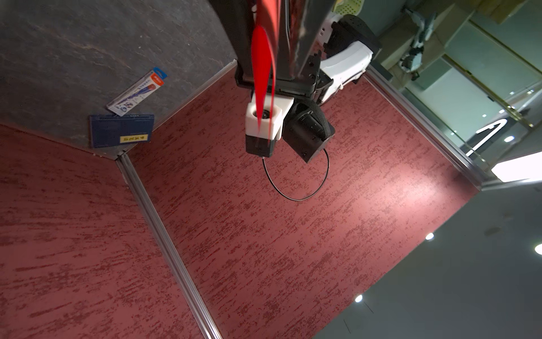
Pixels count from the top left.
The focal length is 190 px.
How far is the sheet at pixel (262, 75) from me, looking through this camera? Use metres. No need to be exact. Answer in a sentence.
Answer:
The camera sees the sheet at pixel (262, 75) at a depth of 0.08 meters.
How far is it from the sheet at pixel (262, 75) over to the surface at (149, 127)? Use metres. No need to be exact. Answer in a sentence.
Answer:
A string stretched from the sheet at pixel (262, 75) to the surface at (149, 127) would measure 0.84 meters.
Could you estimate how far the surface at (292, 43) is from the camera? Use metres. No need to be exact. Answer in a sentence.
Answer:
The surface at (292, 43) lies at roughly 0.08 meters from the camera.
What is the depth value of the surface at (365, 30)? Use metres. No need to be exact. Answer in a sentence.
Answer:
From where the picture was taken, the surface at (365, 30) is about 0.42 meters away.
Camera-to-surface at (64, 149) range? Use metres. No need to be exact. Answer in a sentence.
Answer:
The surface at (64, 149) is at a depth of 0.62 meters.
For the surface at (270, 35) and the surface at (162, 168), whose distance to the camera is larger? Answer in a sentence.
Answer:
Given the surface at (270, 35) and the surface at (162, 168), the farther one from the lens is the surface at (162, 168).
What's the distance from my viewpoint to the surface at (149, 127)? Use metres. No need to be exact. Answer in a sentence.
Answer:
The depth of the surface at (149, 127) is 0.75 meters.
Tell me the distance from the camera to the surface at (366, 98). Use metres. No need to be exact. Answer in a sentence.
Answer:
The image puts the surface at (366, 98) at a depth of 0.76 meters.
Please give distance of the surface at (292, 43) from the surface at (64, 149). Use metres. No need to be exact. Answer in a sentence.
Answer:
The surface at (292, 43) and the surface at (64, 149) sit about 0.88 meters from each other.
